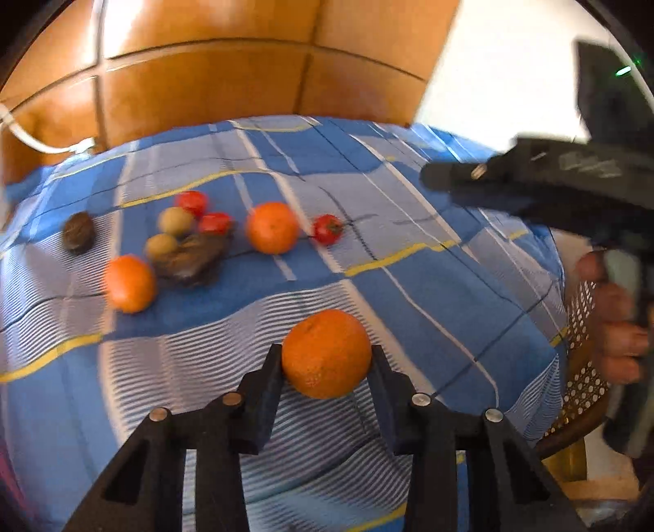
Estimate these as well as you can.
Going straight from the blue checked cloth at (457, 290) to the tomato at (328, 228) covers 12.0 cm.
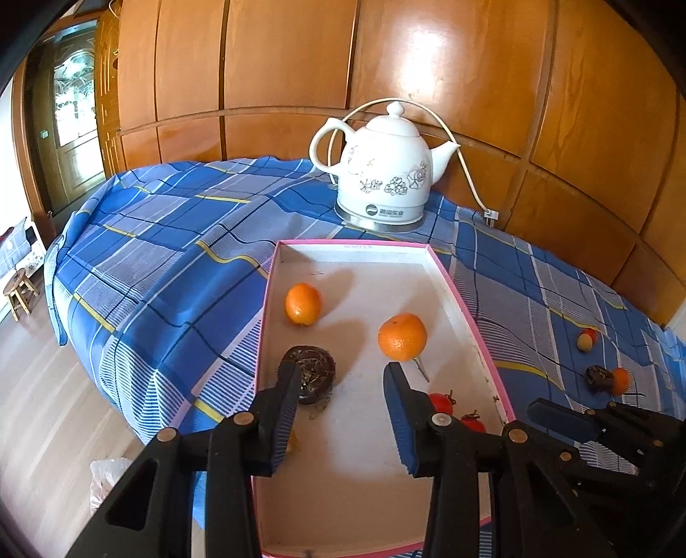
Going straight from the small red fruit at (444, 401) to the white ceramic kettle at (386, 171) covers 29.4 cm.
